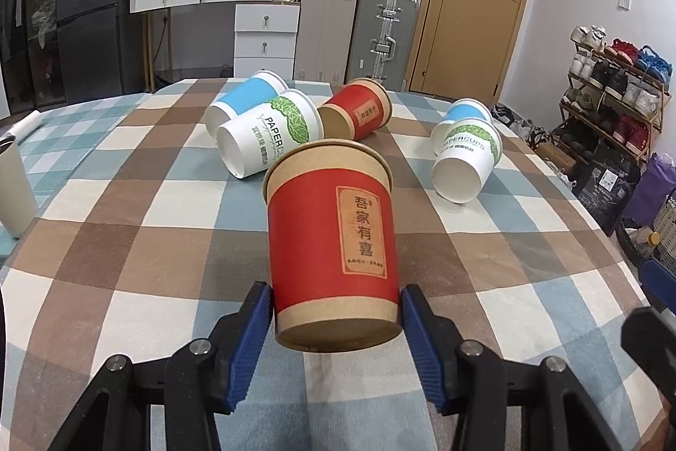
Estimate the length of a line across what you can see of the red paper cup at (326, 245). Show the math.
True size: about 5.6 cm
Edge pixels: (268, 250), (395, 241)
Size in pixels = sqrt((395 - 268)^2 + (250 - 241)^2) = 127 px
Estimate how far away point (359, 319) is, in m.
0.104
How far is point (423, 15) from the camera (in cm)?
222.0
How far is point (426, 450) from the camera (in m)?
0.126
